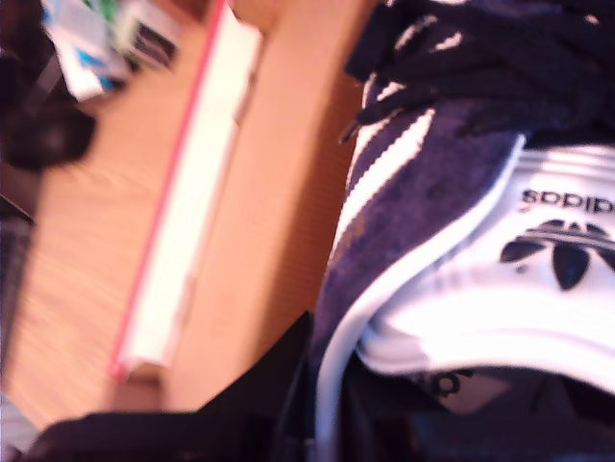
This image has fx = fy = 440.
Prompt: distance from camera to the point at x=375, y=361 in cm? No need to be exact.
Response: 8 centimeters

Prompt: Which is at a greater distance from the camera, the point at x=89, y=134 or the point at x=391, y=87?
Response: The point at x=89, y=134

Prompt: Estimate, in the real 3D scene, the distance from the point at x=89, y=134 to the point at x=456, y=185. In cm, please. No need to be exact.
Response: 56 centimeters

